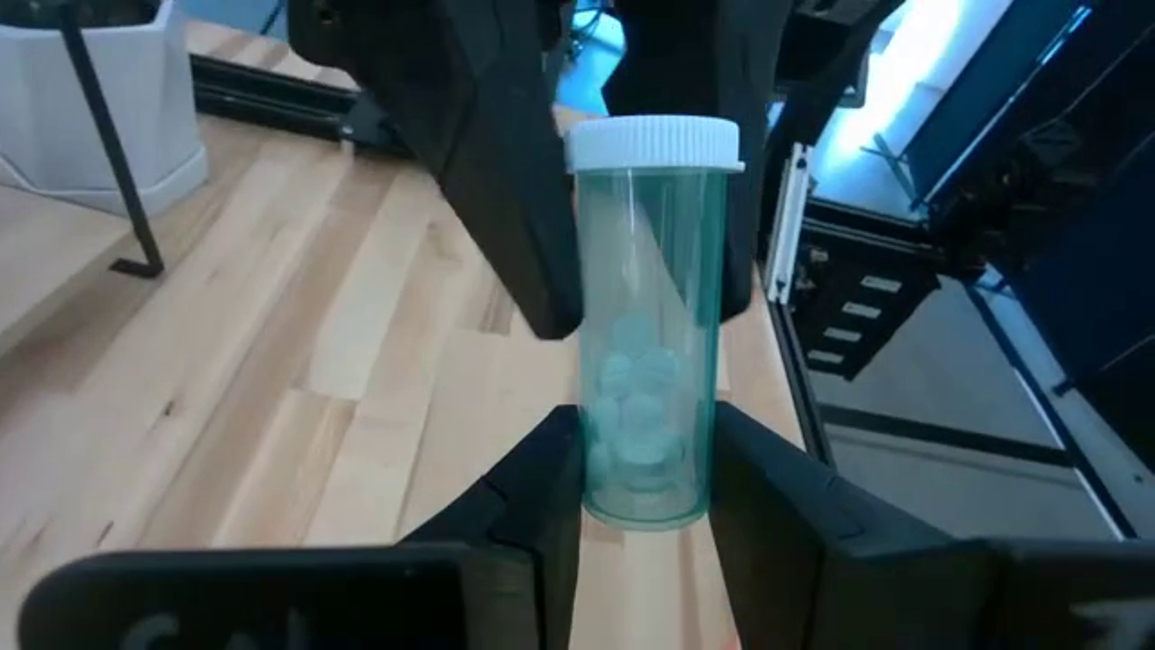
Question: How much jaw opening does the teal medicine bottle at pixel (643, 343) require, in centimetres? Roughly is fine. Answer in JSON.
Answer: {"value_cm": 2}

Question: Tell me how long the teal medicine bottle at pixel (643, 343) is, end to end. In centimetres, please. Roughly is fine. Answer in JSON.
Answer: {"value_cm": 6}

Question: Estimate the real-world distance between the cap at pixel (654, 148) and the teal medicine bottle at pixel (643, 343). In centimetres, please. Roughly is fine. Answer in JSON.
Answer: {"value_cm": 3}

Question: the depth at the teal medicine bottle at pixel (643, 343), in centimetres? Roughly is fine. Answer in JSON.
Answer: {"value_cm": 9}

